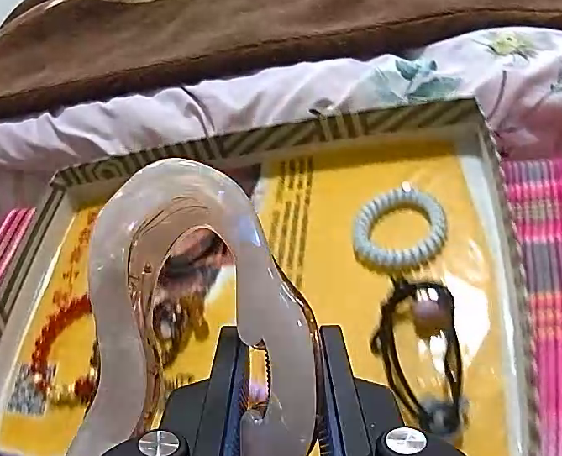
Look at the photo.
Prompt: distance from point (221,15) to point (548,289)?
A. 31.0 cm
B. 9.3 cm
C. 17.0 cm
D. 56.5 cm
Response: D.

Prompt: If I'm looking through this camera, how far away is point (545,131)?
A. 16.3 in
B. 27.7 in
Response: A.

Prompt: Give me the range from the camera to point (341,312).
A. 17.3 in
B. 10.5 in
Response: B.

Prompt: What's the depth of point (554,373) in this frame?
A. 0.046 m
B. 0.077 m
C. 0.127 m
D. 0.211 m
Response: D.

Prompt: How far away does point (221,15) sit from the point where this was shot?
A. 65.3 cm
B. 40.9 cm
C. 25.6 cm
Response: A.

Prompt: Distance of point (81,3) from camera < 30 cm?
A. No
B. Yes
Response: A.

